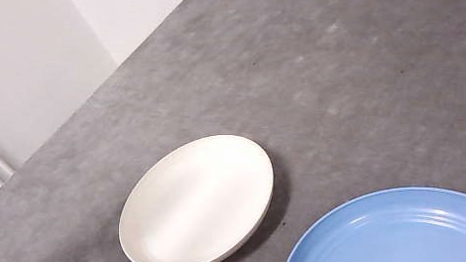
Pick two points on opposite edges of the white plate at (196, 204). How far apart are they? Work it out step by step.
True size: about 19.6 cm
Edges: (129, 258), (265, 152)
Size in pixels = sqrt((265 - 129)^2 + (258 - 152)^2) = 172 px
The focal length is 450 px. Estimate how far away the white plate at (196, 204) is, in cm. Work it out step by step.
Distance = focal length * true size / size in pixels = 450 * 19.6 / 172 = 51.3 cm
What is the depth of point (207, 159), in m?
0.57
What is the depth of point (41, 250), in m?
0.63
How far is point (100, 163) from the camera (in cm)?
70.2
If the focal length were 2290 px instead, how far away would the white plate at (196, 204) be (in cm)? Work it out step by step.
Distance = focal length * true size / size in pixels = 2290 * 19.6 / 172 = 261.0 cm
